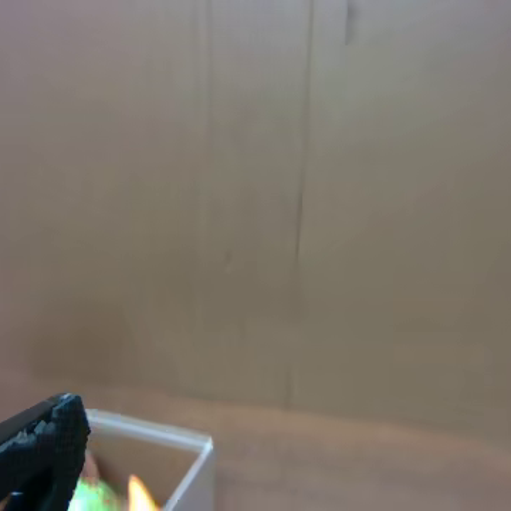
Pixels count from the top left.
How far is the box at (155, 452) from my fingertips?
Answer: 443 mm.
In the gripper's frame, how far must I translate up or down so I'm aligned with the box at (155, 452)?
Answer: Down by 314 mm.
